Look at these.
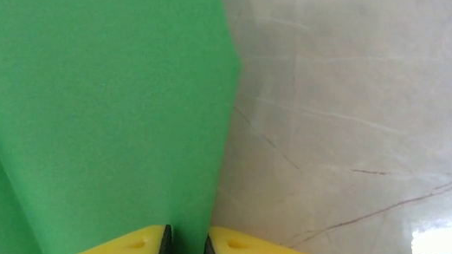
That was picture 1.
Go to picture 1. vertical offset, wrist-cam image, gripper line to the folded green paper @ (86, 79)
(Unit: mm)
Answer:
40 millimetres up.
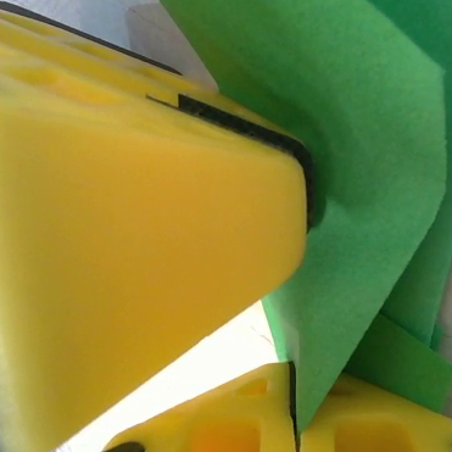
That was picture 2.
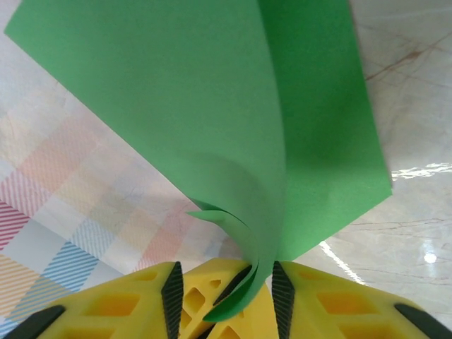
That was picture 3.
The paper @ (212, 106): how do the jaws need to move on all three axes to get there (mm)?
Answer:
5 millimetres left; 51 millimetres up; 26 millimetres forward.
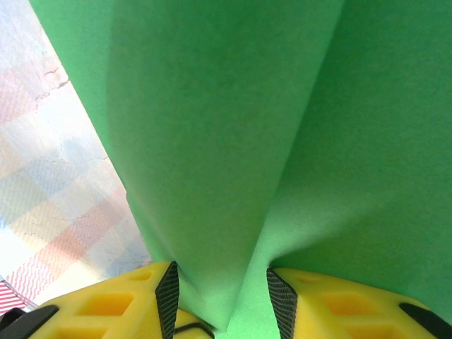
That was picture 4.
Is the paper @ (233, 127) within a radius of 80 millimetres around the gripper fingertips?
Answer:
Yes.
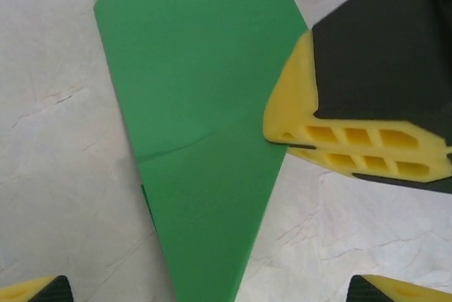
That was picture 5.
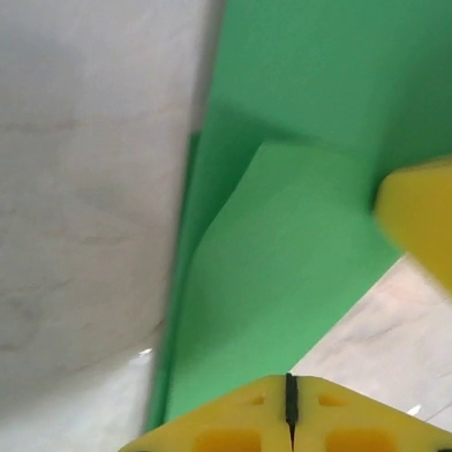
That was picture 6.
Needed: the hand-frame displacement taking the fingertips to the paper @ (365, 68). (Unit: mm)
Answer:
19 millimetres right; 59 millimetres up; 55 millimetres forward.
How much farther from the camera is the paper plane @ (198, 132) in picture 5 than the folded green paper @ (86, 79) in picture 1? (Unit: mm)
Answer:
69 millimetres.
